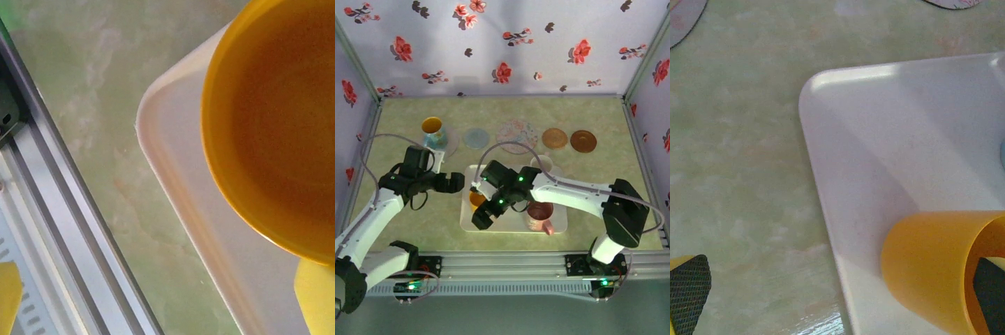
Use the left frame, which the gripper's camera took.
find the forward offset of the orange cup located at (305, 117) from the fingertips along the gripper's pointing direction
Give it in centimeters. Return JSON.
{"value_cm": 7.2}
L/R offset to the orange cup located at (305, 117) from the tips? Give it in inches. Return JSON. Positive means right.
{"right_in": 2.9}
